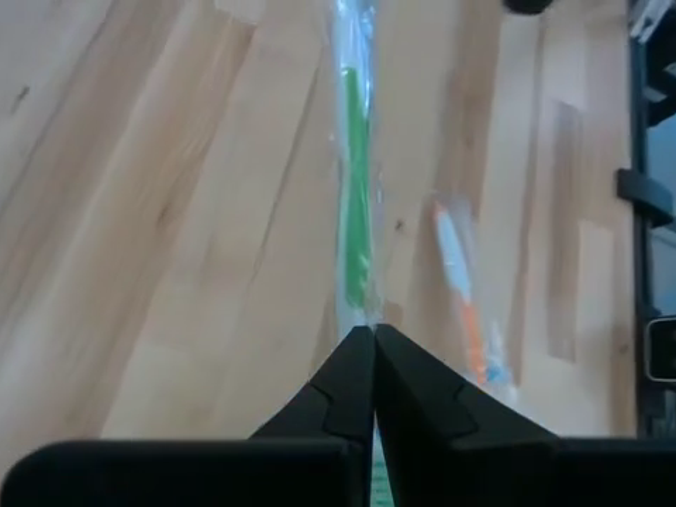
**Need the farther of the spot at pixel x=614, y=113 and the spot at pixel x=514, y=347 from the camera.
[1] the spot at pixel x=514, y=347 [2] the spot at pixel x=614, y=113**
[2] the spot at pixel x=614, y=113

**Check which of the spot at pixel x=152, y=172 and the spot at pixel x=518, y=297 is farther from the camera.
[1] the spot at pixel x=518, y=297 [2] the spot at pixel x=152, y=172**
[1] the spot at pixel x=518, y=297

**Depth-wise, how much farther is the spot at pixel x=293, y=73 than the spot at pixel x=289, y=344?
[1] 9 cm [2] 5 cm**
[2] 5 cm

